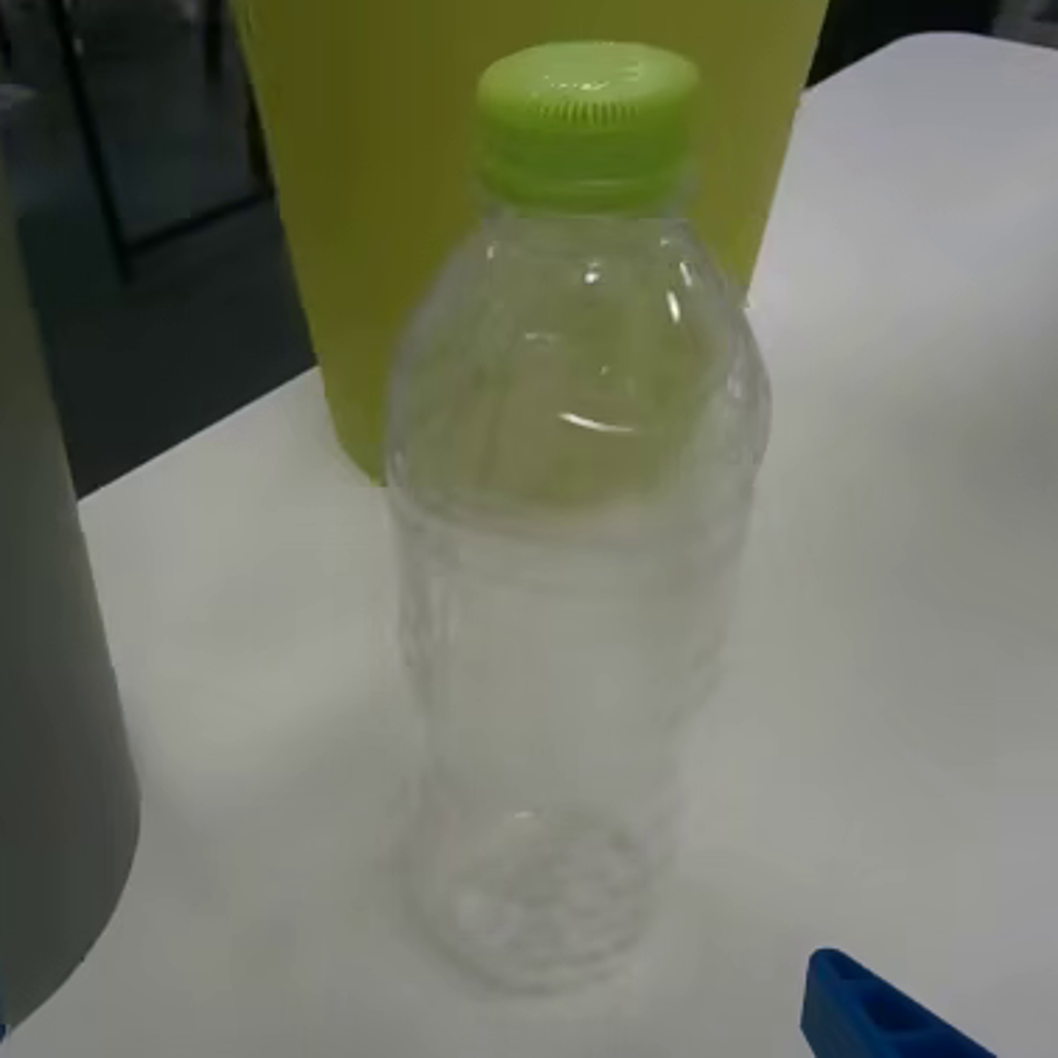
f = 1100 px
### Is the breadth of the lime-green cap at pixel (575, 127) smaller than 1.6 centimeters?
No

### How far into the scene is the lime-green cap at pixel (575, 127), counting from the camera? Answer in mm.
Approximately 140 millimeters.

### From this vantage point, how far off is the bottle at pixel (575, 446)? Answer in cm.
16.1 centimeters, roughly.

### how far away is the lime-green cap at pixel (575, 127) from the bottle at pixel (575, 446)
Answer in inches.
1.7 inches or so.

